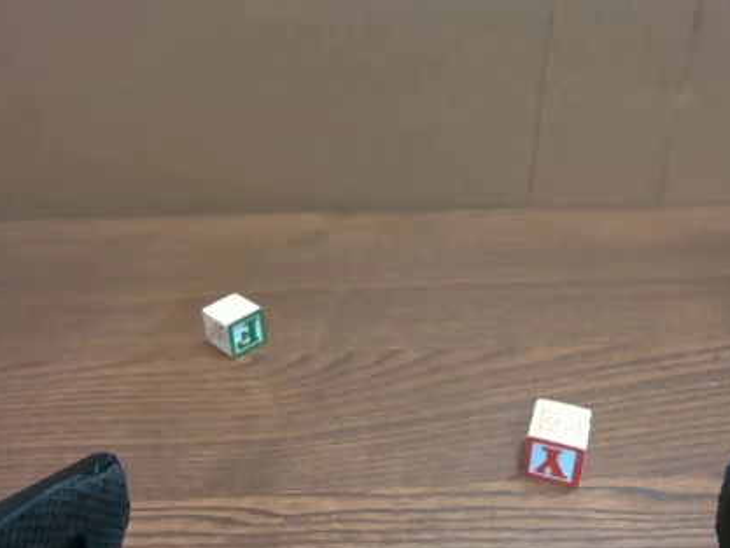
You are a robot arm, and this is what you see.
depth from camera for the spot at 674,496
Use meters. The spot at 674,496 sits about 0.280m away.
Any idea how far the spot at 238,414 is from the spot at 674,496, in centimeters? approx 25.2cm
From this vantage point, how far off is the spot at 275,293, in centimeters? I'd say 48.0cm.
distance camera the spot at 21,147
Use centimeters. About 63.8cm from the camera.
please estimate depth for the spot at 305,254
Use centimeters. It's 53.9cm away.
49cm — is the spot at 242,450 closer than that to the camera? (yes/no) Yes.
